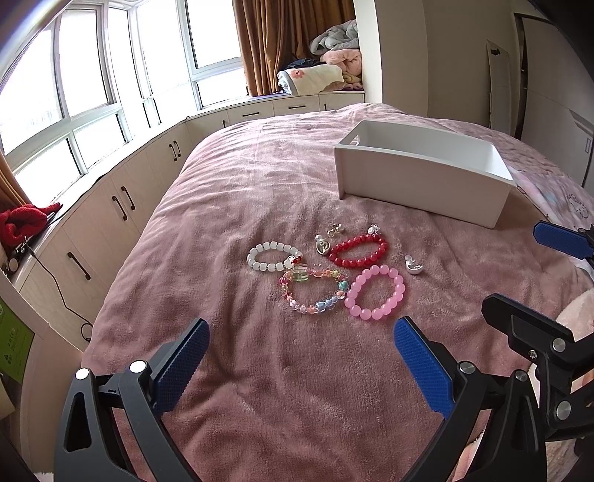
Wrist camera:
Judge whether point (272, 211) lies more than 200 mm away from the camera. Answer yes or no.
yes
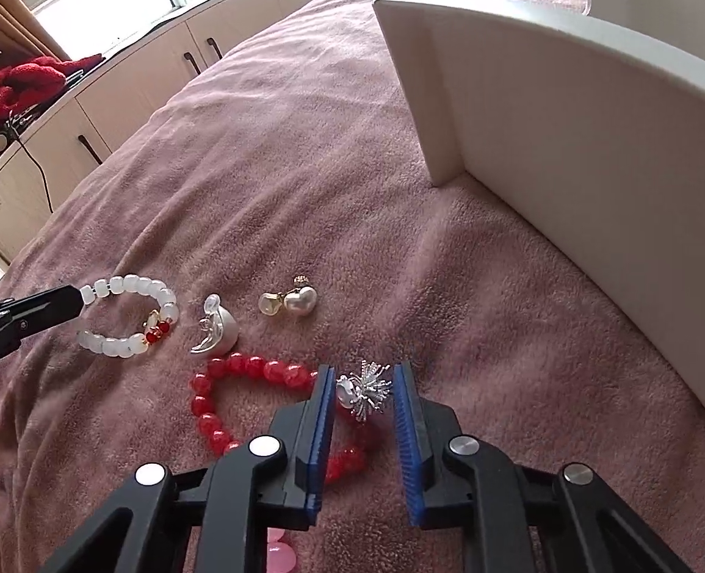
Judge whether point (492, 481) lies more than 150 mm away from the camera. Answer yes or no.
no
